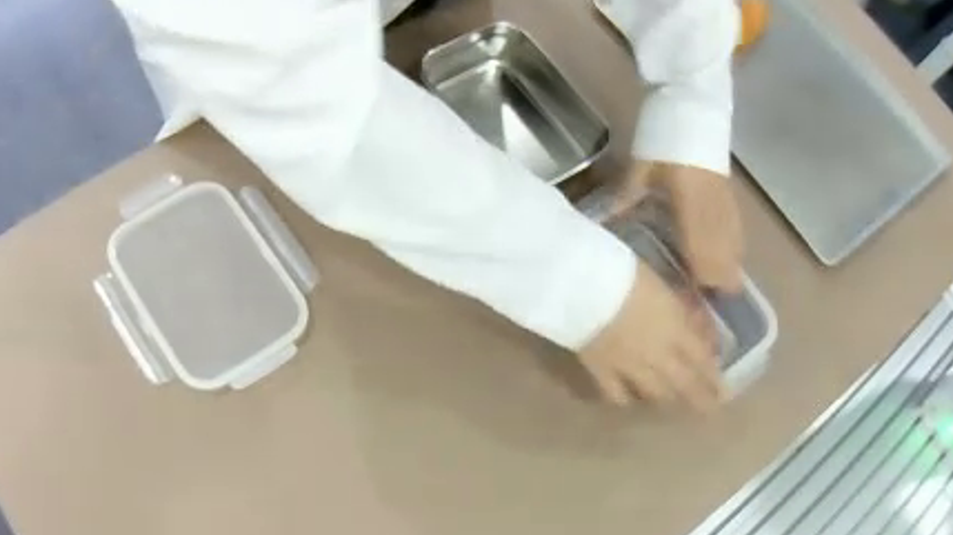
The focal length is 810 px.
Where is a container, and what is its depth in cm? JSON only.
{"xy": [494, 76], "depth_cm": 81.0}
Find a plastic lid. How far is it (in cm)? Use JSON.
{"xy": [218, 303], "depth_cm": 69.3}
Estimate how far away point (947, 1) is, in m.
2.06
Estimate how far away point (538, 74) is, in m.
0.78
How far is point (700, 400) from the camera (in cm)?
65.0
